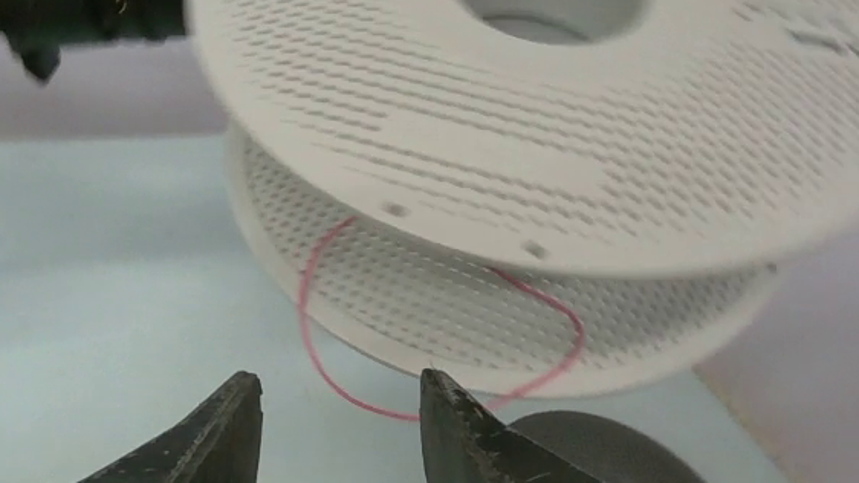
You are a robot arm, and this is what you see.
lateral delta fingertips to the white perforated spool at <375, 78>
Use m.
Right: 0.010 meters.
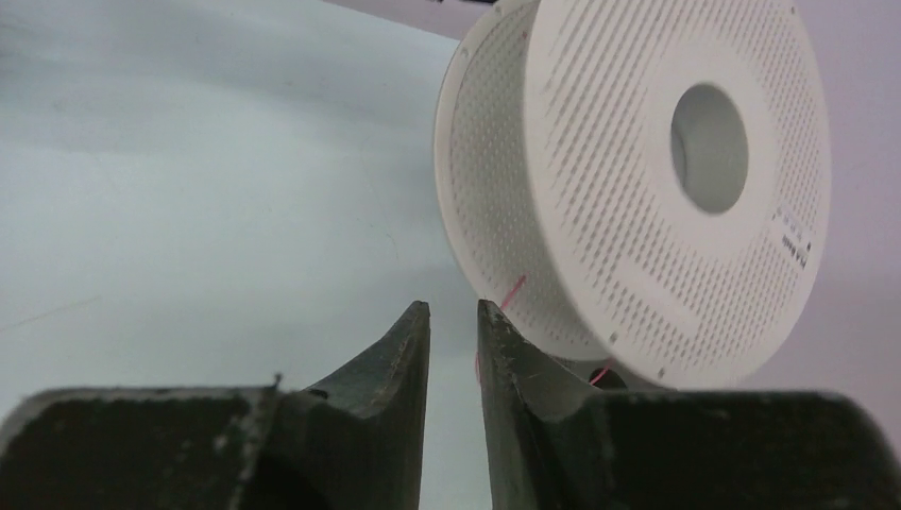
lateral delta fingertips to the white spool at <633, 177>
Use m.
Right: 0.065 meters.
